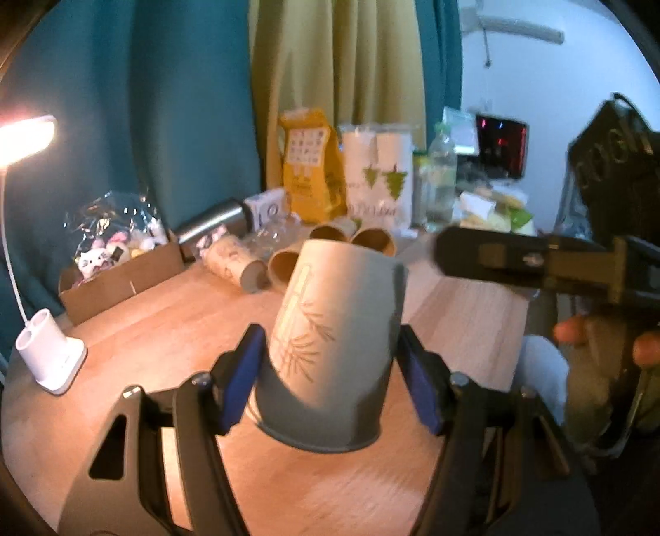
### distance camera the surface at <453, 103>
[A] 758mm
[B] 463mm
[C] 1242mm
C

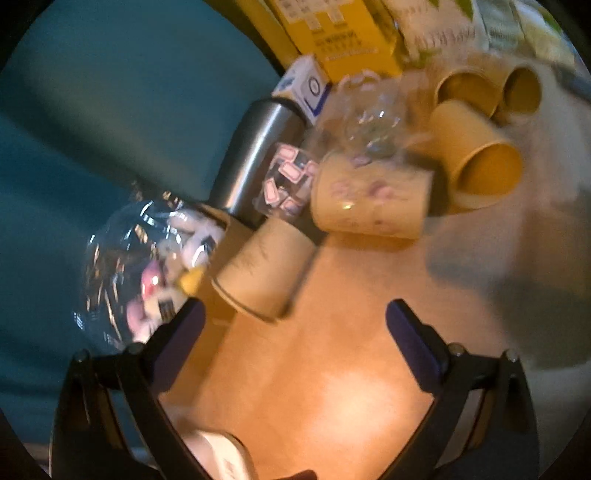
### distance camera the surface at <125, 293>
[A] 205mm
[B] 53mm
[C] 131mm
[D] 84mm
A

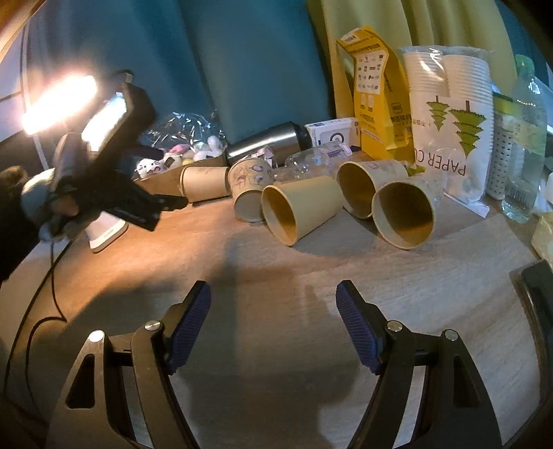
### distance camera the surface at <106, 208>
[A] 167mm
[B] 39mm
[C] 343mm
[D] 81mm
A

